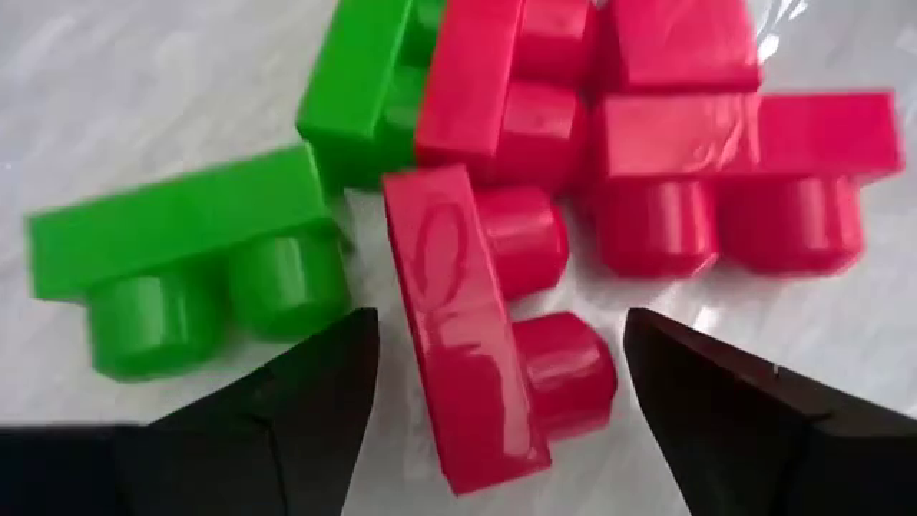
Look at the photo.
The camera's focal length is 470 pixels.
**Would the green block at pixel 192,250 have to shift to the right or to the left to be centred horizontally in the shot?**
right

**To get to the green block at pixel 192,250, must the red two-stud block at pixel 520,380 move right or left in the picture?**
left

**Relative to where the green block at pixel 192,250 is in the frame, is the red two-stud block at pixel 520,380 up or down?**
down

